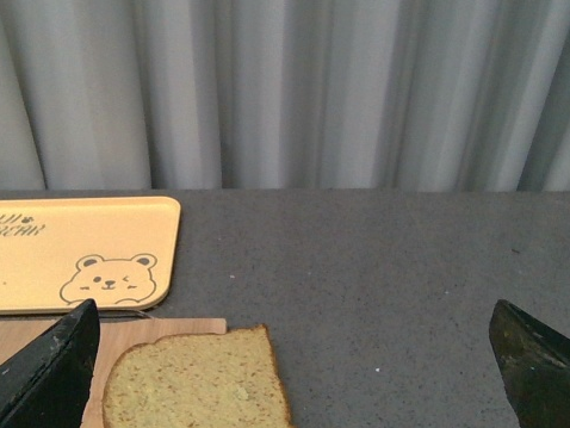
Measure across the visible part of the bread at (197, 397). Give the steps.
Real size ≈ 14.4 cm
Endpoints: (103, 408), (283, 388)
Size in the image = √((283 − 103)² + (408 − 388)²) = 181 px
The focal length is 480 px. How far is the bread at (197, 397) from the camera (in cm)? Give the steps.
Distance = focal length × real size / size in the image = 480 × 14.4 / 181 = 38.2 cm
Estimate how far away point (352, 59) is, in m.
0.657
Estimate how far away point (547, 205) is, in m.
0.690
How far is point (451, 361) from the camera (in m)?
0.443
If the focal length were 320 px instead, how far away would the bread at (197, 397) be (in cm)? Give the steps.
Distance = focal length × real size / size in the image = 320 × 14.4 / 181 = 25.5 cm
